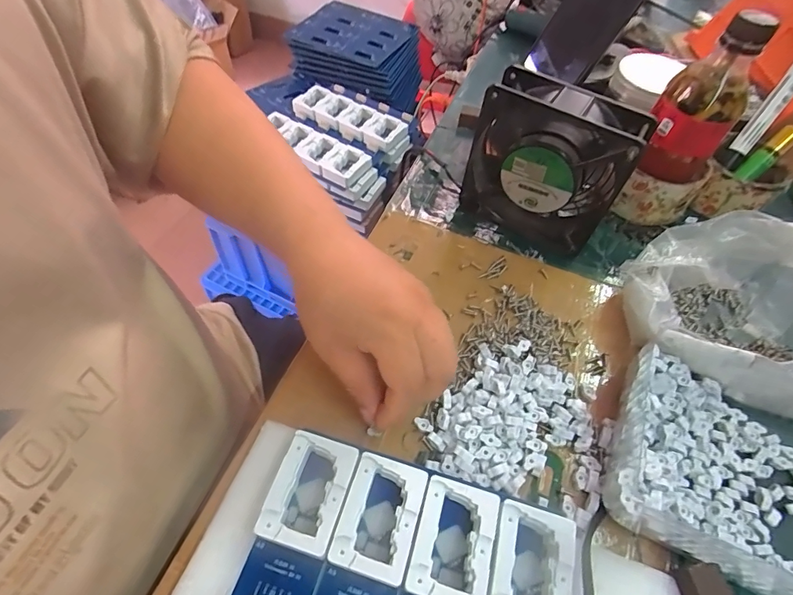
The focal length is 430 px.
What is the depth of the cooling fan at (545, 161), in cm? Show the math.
Opposite edges: (480, 107), (635, 170)
Physical size: about 13.9 cm
Apparent size = sqrt((635 - 480)^2 + (170 - 107)^2) = 167 px
Depth = focal length * physical size / apparent size = 430 * 13.9 / 167 = 35.8 cm
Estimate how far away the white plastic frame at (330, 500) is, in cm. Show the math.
Opposite edges: (326, 438), (287, 547)
Physical size: about 6.5 cm
Apparent size = sqrt((326 - 287)^2 + (547 - 438)^2) = 116 px
Depth = focal length * physical size / apparent size = 430 * 6.5 / 116 = 24.1 cm
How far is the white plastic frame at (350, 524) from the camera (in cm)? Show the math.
Opposite edges: (399, 462), (360, 575)
Physical size: about 6.5 cm
Apparent size = sqrt((399 - 360)^2 + (575 - 462)^2) = 120 px
Depth = focal length * physical size / apparent size = 430 * 6.5 / 120 = 23.3 cm
